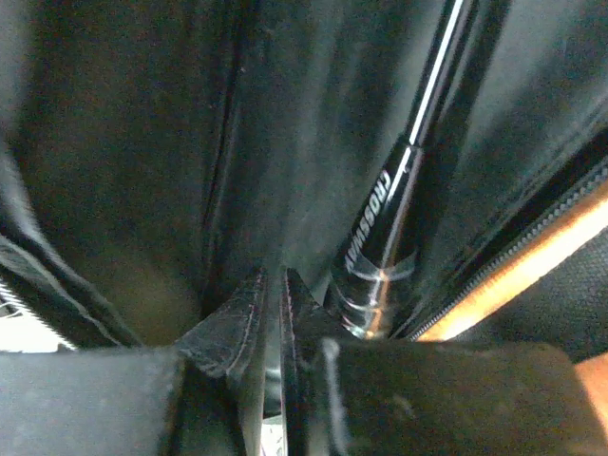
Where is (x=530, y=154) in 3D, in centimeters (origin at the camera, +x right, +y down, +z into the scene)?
(4.8, -1.6, 8.9)

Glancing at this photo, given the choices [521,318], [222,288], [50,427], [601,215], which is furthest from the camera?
[222,288]

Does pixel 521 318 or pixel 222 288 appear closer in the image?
pixel 521 318

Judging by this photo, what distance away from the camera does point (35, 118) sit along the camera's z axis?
0.077 meters

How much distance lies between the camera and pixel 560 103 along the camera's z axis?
82 mm

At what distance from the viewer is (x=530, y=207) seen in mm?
91

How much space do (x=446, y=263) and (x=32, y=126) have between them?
106 mm

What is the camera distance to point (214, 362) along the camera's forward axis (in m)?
0.066

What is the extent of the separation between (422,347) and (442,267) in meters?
0.088

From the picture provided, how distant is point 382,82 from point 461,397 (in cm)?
10.5

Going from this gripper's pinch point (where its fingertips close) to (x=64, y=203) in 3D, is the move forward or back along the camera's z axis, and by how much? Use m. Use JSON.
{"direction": "back", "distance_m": 0.061}

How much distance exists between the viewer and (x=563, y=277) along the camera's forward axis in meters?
0.088

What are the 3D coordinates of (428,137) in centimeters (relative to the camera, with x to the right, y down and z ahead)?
(3.2, -2.4, 10.9)

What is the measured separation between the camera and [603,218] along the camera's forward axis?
0.258 feet

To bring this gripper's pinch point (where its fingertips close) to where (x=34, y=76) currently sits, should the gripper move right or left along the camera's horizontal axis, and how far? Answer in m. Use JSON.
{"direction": "left", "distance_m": 0.035}

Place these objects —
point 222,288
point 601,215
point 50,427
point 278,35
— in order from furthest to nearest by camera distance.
1. point 222,288
2. point 278,35
3. point 601,215
4. point 50,427

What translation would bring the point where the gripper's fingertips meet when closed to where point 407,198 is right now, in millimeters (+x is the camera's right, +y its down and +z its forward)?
(45, -25, -34)

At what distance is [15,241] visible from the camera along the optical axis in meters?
0.074

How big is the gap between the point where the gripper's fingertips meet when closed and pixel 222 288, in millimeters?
37

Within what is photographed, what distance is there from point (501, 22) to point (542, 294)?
2.35 inches

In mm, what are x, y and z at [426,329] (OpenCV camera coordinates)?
(37, 31, 128)

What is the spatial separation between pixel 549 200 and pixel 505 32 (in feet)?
0.120

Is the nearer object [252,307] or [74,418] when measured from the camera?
[74,418]

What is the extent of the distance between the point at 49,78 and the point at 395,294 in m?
0.109

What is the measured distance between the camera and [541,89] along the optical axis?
0.278 feet

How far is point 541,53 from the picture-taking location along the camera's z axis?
83mm

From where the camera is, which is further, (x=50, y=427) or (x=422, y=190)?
(x=422, y=190)
